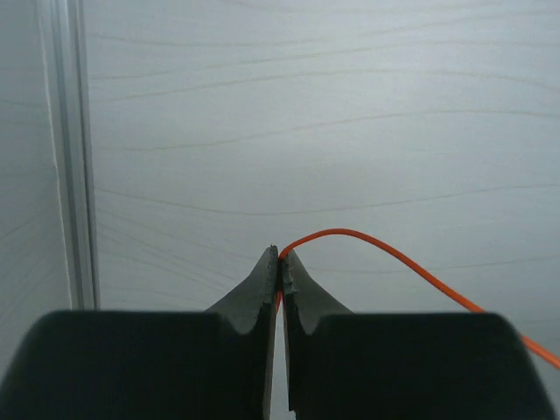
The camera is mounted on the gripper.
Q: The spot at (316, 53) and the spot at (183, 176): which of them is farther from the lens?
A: The spot at (183, 176) sits farther back.
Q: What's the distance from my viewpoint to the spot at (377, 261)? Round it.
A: It's 48 cm away.
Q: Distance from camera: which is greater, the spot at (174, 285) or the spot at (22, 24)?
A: My answer is the spot at (174, 285).
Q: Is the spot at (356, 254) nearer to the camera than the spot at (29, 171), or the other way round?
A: The spot at (29, 171), by the look of it.
